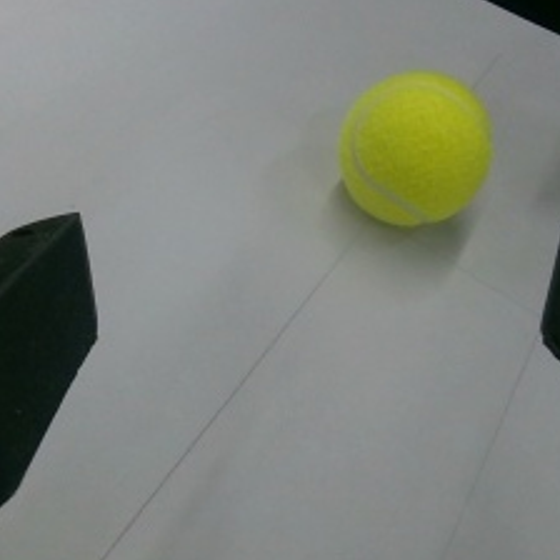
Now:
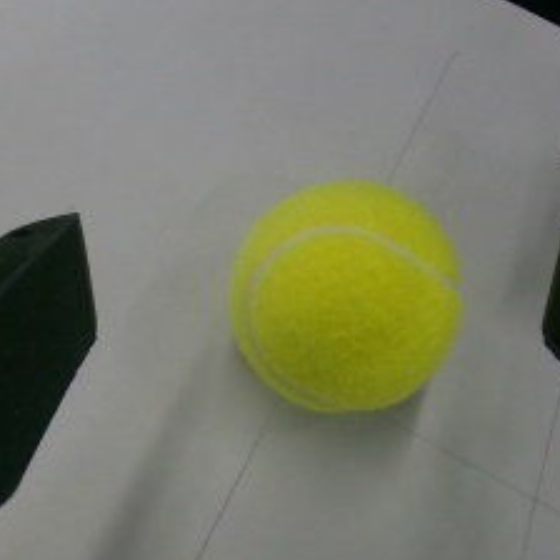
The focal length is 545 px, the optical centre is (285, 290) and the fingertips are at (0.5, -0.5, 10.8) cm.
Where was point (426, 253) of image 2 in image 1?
[470, 104]
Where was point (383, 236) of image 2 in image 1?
[443, 88]
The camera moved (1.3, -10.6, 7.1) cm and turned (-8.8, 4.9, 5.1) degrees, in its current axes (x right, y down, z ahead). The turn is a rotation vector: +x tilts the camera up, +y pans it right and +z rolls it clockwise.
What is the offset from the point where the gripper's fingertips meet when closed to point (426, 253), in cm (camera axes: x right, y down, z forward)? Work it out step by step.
Same point in image 1: (470, 104)
Lens distortion: small
Without the rotation = (470, 104) rotated by (8.8, -4.9, -5.1) degrees = (409, -4)
Parallax in y = -4 - 253 = -257 px
Pixels from centre = -4 - 290 = -294 px
Depth = (focal length · move down - pixels from centre · move ahead) / parallax = (545 · (-10.6) - (-294) · 7.1) / (-257) = (-5777 - (-2087.4)) / (-257) = -3689.6 / (-257) = 14.4 cm
Right of the camera = (x - centre x) · depth / focal length = (426 - 285) · 14.4 / 545 = 3.7 cm
Down from the camera = (y - centre y) · depth / focal length = (253 - 290) · 14.4 / 545 = -1.0 cm
From the fingertips = (right, down, depth) - fingertips = (3.7, -1.0, 14.4) - (0.5, -0.5, 10.8) = (3.2, -0.5, 3.6) cm
Is that point where the fingertips would close? no
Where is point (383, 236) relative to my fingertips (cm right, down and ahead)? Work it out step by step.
Same point in image 1: (443, 88)
Lens distortion: small
Without the rotation = (443, 88) rotated by (8.8, -4.9, -5.1) degrees = (380, -21)
Parallax in y = -21 - 236 = -257 px
Pixels from centre = -21 - 290 = -311 px
Depth = (focal length · move down - pixels from centre · move ahead) / parallax = (545 · (-10.6) - (-311) · 7.1) / (-257) = (-5777 - (-2208.1)) / (-257) = -3568.9 / (-257) = 13.9 cm
Right of the camera = (x - centre x) · depth / focal length = (383 - 285) · 13.9 / 545 = 2.5 cm
Down from the camera = (y - centre y) · depth / focal length = (236 - 290) · 13.9 / 545 = -1.4 cm
From the fingertips = (right, down, depth) - fingertips = (2.5, -1.4, 13.9) - (0.5, -0.5, 10.8) = (2.0, -0.9, 3.1) cm
Is that point where the fingertips would close? no
